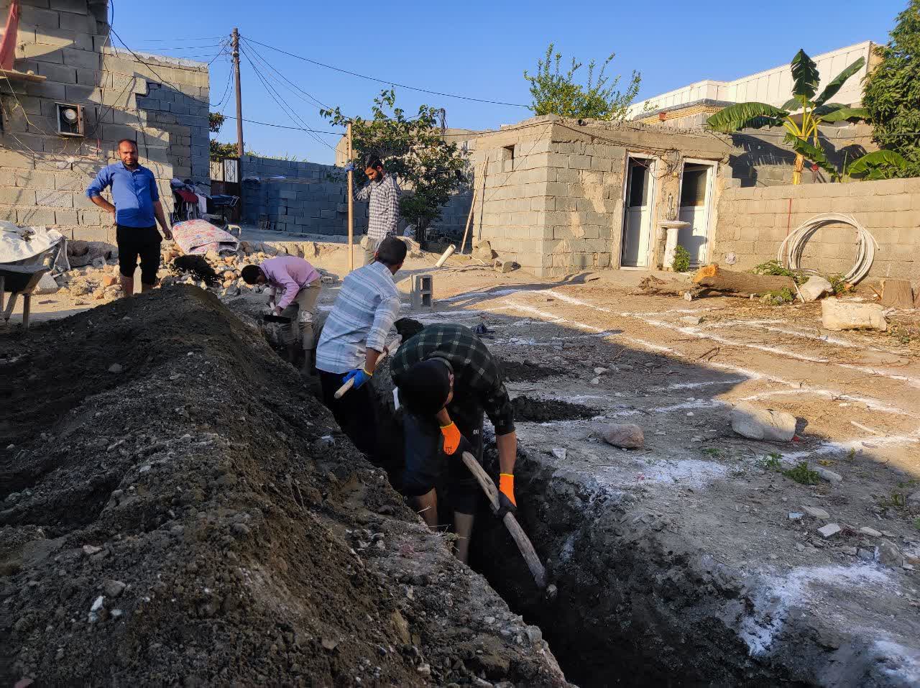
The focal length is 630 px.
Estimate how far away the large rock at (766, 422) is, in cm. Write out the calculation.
Opposite edges: (730, 417), (795, 432)
Physical size: about 42.0 cm
Size in pixels = sqrt((795 - 730)^2 + (432 - 417)^2) = 67 px
Depth = focal length * physical size / size in pixels = 630 * 42.0 / 67 = 394.9 cm
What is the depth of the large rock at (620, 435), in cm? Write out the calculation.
Opposite edges: (601, 436), (644, 436)
Physical size: about 25.8 cm
Size in pixels = 644 - 601 = 43 px
Depth = focal length * physical size / size in pixels = 630 * 25.8 / 43 = 378.0 cm
